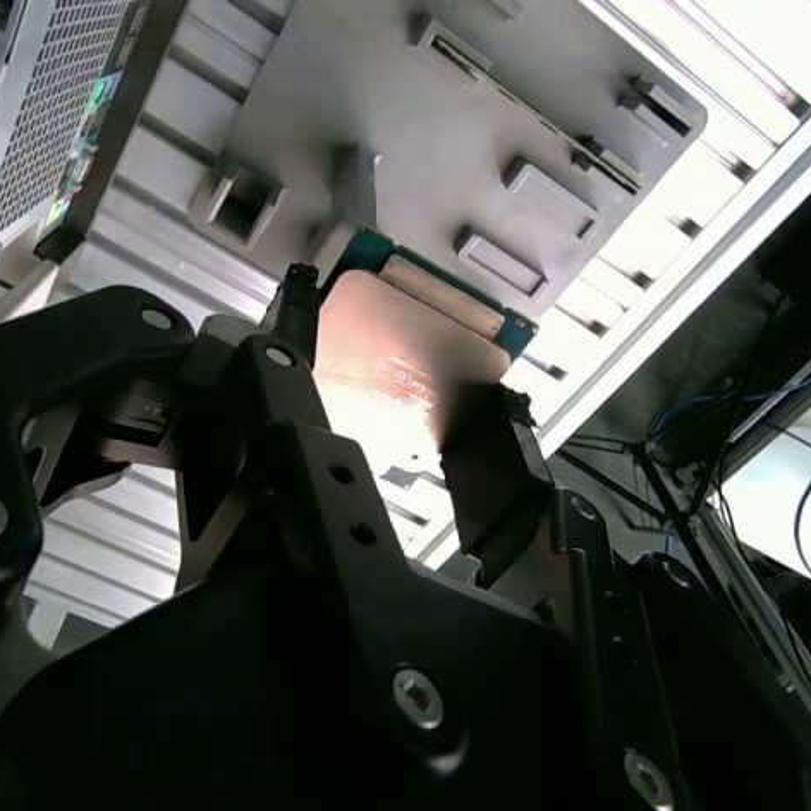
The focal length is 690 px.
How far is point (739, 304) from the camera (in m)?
1.316
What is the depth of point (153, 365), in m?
0.100
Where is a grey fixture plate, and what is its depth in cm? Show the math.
Pixel: (346, 78)
Opposite edges: (245, 106), (660, 176)
Size in pixels = √((660 − 245)² + (176 − 106)²) = 421 px
Actual size ≈ 23.3 cm
Distance from the camera = focal length × actual size / size in pixels = 690 × 23.3 / 421 = 38.2 cm
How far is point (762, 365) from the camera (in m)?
1.311
